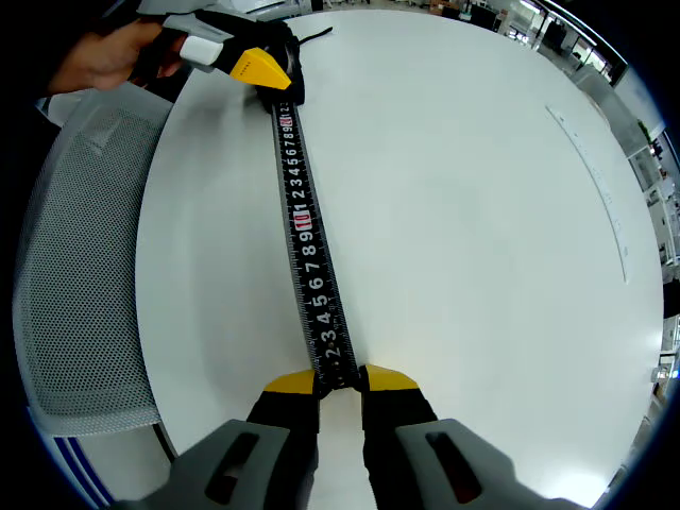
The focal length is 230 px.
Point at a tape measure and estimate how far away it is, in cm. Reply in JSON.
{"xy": [320, 305], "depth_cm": 11.9}
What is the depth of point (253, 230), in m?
0.147
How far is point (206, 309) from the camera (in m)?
0.137
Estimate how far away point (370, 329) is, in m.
0.130
